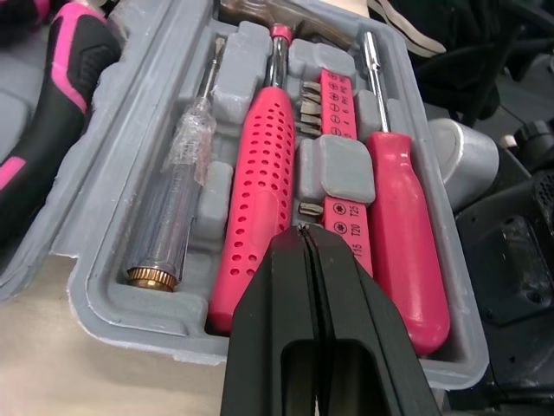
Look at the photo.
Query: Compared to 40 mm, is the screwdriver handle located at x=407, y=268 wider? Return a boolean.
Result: False
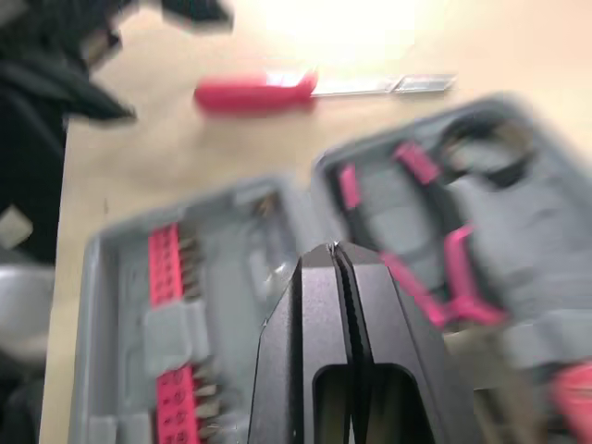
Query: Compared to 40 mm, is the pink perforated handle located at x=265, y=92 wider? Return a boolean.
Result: False
